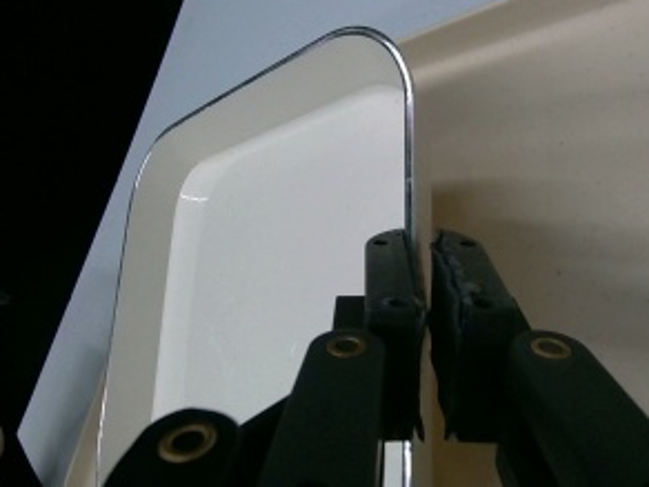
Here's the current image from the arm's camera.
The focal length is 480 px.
**Question:** Could you estimate how far the point at (310,87) is from the camera? Reply in plain English.
**Answer:** Estimated at 17.0 cm.

**Question:** How far away from the viewer does the point at (270,45) sit? Reply in plain English.
**Answer:** That's 32.7 cm.

**Question:** i need the depth for the point at (96,432)
Reply in plain English.
**Answer:** The depth is 32.1 cm.

**Question:** Would you say the point at (356,41) lies more than 6 cm from where the camera is?
**Answer:** Yep.

**Question:** I'm wondering how far the point at (356,41) is from the point at (543,101). Reply in plain English.
**Answer:** Estimated: 5.9 cm.

